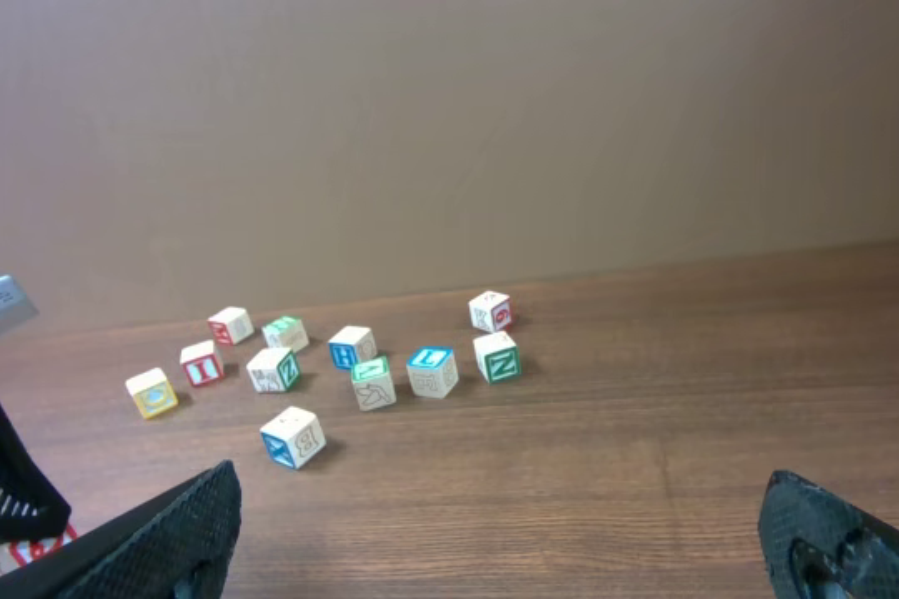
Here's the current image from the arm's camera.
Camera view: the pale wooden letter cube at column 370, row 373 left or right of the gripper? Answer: left
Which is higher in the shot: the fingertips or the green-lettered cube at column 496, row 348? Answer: the green-lettered cube at column 496, row 348
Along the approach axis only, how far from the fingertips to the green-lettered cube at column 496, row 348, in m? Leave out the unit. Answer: 0.32
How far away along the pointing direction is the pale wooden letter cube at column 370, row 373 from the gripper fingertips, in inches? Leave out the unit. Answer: 12
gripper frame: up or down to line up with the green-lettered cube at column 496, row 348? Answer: down
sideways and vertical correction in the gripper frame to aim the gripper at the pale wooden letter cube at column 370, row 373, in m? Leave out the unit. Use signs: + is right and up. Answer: -0.11, -0.17
